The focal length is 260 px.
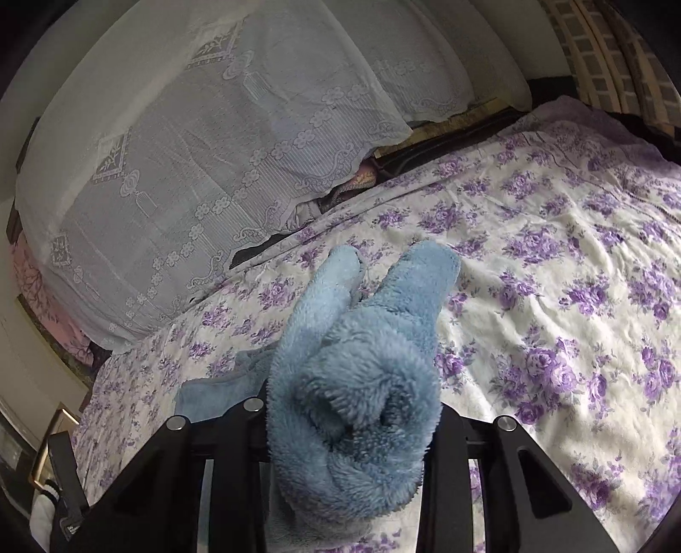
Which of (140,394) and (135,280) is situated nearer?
(140,394)

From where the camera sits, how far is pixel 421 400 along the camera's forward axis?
0.206 ft

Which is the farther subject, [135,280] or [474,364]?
[135,280]

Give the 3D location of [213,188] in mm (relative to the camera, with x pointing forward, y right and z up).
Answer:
(591, -341, 265)

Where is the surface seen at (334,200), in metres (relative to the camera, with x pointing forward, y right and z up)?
(0.618, -0.020, 0.218)

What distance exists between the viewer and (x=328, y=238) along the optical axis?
1.561 ft

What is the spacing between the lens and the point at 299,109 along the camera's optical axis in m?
0.49

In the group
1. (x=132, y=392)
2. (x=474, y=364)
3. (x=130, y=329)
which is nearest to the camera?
(x=474, y=364)

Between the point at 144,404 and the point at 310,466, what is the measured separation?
53.9cm

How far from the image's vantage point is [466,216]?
33.4 centimetres

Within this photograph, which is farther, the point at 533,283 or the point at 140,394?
the point at 140,394

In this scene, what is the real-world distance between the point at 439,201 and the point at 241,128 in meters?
0.49

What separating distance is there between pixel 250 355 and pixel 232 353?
133mm

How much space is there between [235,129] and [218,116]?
6.6cm

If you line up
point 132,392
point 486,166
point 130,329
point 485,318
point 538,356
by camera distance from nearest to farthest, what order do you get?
point 538,356 → point 485,318 → point 486,166 → point 132,392 → point 130,329

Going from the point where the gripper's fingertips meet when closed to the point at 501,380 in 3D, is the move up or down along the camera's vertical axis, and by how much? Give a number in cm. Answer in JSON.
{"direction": "down", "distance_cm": 3.1}

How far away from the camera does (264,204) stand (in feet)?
2.04

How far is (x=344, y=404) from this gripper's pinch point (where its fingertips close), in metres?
0.07

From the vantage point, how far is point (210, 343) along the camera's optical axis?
450mm

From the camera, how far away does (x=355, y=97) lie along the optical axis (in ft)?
1.53

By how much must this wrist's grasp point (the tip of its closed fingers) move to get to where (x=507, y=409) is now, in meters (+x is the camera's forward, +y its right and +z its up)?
(0.013, 0.113, -0.047)

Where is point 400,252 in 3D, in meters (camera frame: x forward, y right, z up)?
(0.371, 0.083, 0.053)

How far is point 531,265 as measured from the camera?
0.21 m

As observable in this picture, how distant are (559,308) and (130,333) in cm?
117.9

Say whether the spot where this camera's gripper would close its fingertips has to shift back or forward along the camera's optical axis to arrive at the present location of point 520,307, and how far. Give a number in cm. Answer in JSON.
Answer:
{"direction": "forward", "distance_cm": 5.8}

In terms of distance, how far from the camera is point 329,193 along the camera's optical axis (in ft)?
2.01

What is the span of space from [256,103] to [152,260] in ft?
1.78
